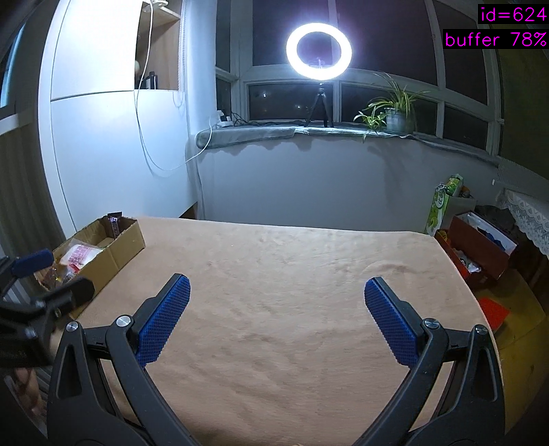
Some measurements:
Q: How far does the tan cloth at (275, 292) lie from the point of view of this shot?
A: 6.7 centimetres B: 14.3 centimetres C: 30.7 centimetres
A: C
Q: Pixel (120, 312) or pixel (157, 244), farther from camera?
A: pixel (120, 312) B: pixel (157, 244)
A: B
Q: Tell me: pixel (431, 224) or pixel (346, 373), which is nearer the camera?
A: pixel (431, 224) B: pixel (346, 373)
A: B
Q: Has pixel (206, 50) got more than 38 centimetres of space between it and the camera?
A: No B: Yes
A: B
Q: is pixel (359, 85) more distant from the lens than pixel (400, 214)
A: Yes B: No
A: A
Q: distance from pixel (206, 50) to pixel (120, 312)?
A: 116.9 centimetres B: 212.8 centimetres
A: A
